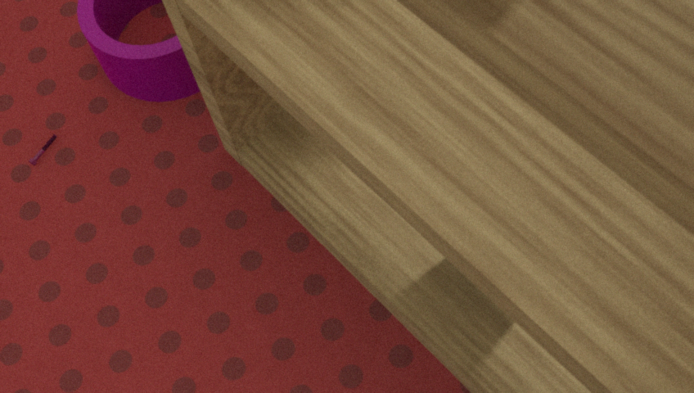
How much further from the camera does point <629, 297> appear to be than point <624, 80>?
Answer:
13.3cm
Calculate the distance from the bolt located at <42, 151> to point <461, 153>.
Answer:
33.6cm
If you measured straight from point <439, 257> to point <629, 297> with a ruler, what would you get?
Answer:
19.1cm
Let me check the distance from point <624, 80> to point <146, 79>.
Answer:
43.8cm
By what amount is point <232, 102> deeper than point <461, 153>?
Answer:
15.6cm
